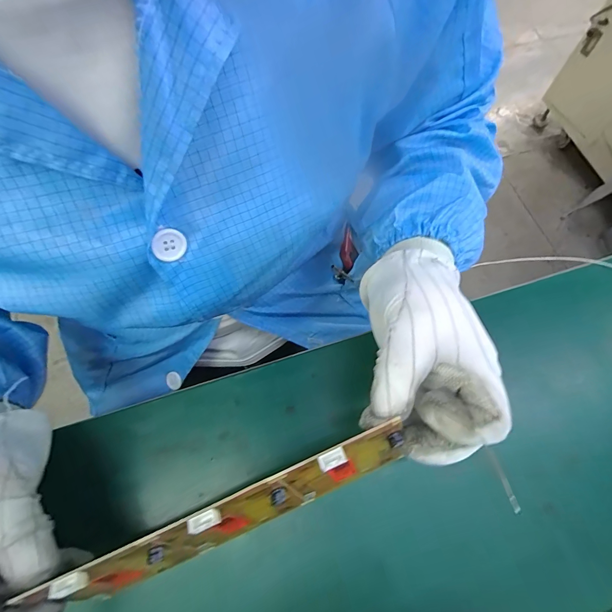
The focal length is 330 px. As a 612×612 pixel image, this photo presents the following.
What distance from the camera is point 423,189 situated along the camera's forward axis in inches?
9.68

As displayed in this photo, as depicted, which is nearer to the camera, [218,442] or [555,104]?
[218,442]

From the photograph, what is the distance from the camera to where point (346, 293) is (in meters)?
0.438

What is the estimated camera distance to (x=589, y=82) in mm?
1145

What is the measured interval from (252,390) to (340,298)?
19.7 cm

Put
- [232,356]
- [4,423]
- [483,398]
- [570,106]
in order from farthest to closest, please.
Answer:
[570,106] > [232,356] > [4,423] > [483,398]

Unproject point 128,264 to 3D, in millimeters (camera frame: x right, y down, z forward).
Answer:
(-105, -24, 202)

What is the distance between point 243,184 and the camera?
0.637 ft

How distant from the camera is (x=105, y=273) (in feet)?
0.665

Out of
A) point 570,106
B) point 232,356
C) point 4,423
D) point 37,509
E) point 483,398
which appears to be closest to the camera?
point 483,398

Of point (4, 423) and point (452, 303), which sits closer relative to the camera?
point (452, 303)

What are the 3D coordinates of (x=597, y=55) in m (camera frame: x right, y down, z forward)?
(0.982, -0.840, 1.097)

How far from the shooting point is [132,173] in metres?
0.192

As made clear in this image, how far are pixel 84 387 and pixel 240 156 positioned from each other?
0.405m

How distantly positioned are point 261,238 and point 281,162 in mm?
48

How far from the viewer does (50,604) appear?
0.183 m

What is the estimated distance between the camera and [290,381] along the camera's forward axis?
0.910 feet

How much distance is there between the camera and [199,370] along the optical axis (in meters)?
0.377

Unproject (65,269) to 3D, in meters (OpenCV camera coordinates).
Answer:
(-0.137, -0.021, 0.195)

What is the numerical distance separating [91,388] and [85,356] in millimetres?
64

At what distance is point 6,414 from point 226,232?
18.4 cm

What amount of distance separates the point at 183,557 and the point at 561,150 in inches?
70.96

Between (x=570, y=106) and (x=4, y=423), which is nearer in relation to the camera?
(x=4, y=423)
